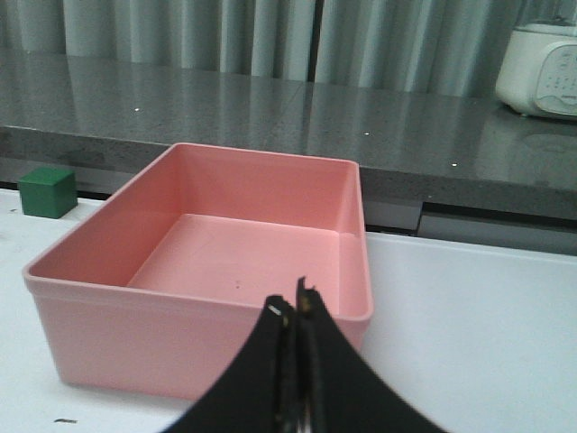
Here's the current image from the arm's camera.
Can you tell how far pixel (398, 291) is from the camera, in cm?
50.1 centimetres.

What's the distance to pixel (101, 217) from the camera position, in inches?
15.8 inches.

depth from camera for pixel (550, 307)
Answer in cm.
49.8 centimetres.

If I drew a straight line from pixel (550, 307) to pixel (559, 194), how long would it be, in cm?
15.7 centimetres.

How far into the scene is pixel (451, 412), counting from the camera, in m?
0.359 metres.

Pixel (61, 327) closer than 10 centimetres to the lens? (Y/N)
N.

